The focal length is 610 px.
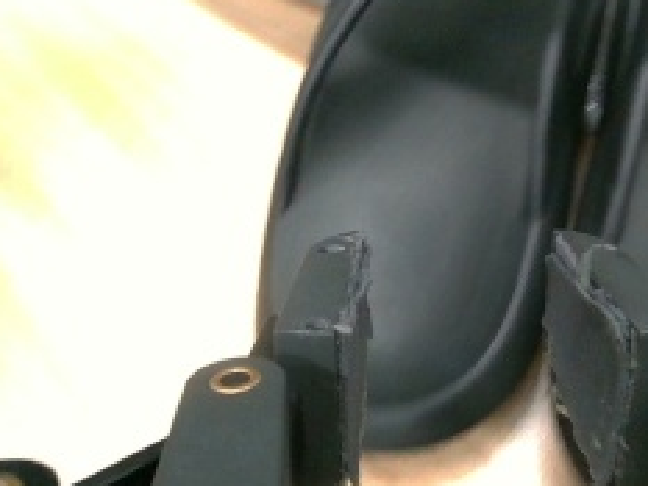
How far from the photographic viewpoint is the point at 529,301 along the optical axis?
0.158 metres

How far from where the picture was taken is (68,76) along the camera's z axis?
0.323m

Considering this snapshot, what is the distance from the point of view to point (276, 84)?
28.0cm

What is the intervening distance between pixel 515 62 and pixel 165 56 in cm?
18.4

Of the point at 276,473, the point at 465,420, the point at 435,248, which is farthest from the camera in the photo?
the point at 435,248

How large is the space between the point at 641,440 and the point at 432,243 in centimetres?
10.9

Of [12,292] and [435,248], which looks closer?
[435,248]

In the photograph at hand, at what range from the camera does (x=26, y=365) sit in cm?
22.4

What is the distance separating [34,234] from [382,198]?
152 millimetres

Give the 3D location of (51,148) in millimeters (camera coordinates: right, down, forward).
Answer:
(-121, -42, 292)

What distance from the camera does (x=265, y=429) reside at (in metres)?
0.064

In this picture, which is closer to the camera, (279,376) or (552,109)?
(279,376)

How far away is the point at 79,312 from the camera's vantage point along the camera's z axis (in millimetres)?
232

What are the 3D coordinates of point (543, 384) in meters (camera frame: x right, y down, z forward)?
(0.065, 0.042, 0.170)

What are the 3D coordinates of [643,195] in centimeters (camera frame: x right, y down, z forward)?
(10.1, -1.5, 17.8)

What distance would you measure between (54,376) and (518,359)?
155 millimetres

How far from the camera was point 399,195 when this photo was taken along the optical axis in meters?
0.188

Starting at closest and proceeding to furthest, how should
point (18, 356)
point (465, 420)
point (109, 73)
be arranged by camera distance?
point (465, 420) < point (18, 356) < point (109, 73)

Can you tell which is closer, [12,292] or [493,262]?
[493,262]

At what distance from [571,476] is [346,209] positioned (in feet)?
0.333

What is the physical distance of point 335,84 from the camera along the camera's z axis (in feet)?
0.715

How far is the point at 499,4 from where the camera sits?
218 mm
